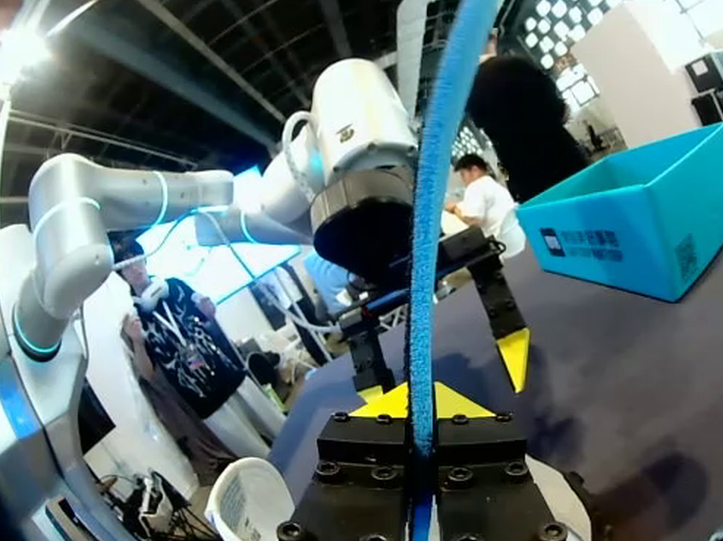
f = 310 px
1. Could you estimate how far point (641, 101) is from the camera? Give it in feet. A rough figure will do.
Close to 10 feet.
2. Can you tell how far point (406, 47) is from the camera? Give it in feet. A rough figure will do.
It's about 16 feet away.
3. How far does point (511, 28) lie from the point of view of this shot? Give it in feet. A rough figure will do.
17 feet, roughly.
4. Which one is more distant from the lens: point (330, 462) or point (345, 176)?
Farther: point (345, 176)
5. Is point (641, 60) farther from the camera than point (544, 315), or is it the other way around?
The more distant is point (641, 60).
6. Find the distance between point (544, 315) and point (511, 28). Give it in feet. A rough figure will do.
Best guess: 28 feet.
